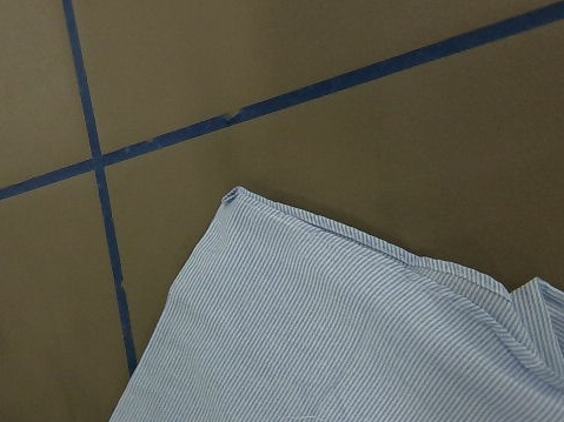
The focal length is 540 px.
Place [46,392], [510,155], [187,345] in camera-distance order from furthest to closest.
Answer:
1. [46,392]
2. [187,345]
3. [510,155]

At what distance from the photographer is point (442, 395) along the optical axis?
1.065ft

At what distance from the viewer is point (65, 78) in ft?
1.487

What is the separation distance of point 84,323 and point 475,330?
306mm

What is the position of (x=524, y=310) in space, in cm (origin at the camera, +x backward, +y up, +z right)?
(-31.1, -5.7, 13.8)

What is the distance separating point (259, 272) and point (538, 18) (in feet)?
0.740

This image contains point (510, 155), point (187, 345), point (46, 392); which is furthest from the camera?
point (46, 392)

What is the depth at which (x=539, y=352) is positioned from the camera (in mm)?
307

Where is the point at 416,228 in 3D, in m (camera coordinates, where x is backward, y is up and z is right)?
(-0.339, -0.011, 0.083)

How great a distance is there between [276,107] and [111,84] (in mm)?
147

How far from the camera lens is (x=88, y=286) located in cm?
44.3

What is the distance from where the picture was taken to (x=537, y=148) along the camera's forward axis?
313mm

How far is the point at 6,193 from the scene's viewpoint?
1.581 feet

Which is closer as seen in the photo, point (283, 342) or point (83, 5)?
point (283, 342)

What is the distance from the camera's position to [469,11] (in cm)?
32.7

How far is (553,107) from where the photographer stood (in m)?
0.310

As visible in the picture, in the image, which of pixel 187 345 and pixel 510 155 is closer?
pixel 510 155

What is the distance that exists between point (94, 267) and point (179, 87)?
16.1 cm

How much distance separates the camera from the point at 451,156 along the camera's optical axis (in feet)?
1.083

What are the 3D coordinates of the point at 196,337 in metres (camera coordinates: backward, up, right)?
(-0.392, -0.093, -0.063)

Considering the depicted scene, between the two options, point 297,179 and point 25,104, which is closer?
point 297,179

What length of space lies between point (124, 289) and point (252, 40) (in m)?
0.214

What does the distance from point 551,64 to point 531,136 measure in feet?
0.135
